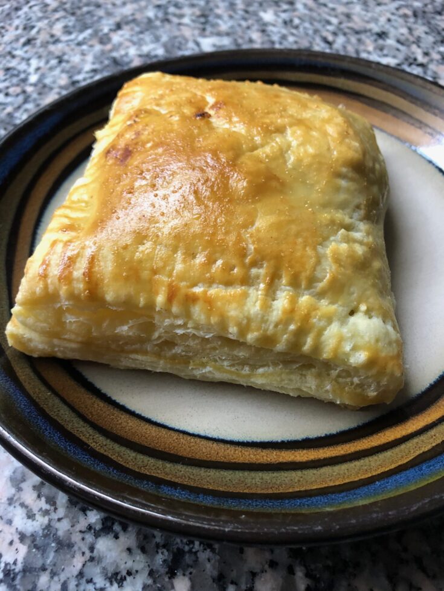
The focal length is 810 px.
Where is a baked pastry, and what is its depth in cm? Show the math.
Location: (224, 244)
Edge pixels: (49, 229), (387, 265)
Apparent span = √((387 − 49)² + (265 − 229)²) = 340 px
True span ≈ 10.3 cm
Depth = focal length × true span ÷ apparent span = 810 × 10.3 ÷ 340 = 24.5 cm
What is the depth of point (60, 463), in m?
0.223
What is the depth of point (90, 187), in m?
0.260
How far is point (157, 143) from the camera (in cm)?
26.0
